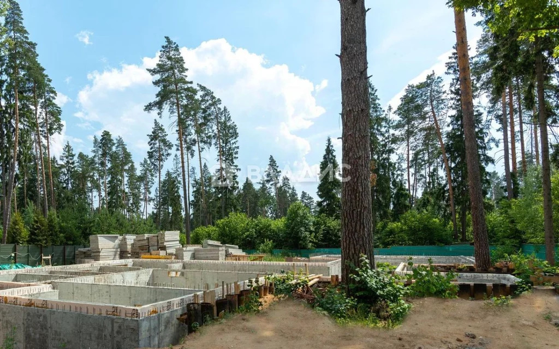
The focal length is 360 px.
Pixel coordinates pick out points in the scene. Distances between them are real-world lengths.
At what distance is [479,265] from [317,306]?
5917 millimetres

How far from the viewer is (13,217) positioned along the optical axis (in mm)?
23828

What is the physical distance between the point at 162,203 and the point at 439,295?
56728 millimetres

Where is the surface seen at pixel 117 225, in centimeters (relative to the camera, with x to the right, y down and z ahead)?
(-1204, 380, 2706)

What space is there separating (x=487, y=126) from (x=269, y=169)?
3704 centimetres

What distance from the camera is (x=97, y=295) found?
9422mm

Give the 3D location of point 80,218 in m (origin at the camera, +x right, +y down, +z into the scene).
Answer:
(-13.62, 3.01, 24.89)

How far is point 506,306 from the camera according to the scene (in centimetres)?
570

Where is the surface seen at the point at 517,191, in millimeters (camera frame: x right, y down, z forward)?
(15640, 1093, 23875)

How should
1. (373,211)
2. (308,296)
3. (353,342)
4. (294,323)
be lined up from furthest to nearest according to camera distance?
(373,211) → (308,296) → (294,323) → (353,342)

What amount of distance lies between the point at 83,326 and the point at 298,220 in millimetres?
19056

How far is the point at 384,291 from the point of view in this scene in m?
5.76

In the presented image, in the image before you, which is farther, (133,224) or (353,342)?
(133,224)

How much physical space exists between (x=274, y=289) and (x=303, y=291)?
0.57 metres

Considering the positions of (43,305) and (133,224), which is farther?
(133,224)

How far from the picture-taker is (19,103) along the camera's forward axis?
2591cm

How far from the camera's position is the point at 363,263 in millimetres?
6066

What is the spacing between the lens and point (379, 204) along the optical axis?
91.7 feet

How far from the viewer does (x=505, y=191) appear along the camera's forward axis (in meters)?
25.1

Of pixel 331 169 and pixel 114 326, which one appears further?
pixel 331 169

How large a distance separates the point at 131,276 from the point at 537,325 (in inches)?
448

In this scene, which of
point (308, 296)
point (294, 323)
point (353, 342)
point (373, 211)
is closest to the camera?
point (353, 342)

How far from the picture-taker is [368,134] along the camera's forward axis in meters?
6.59
